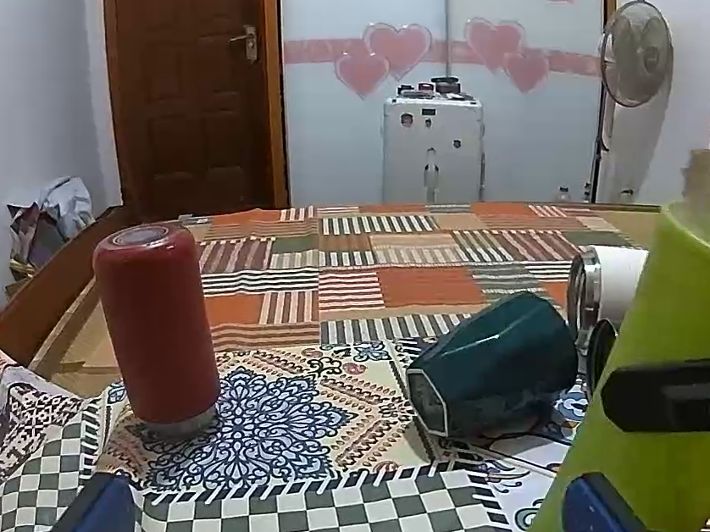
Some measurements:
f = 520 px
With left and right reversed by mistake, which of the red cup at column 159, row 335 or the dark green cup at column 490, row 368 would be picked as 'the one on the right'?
the red cup

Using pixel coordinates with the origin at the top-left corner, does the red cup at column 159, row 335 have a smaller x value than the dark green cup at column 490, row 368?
yes

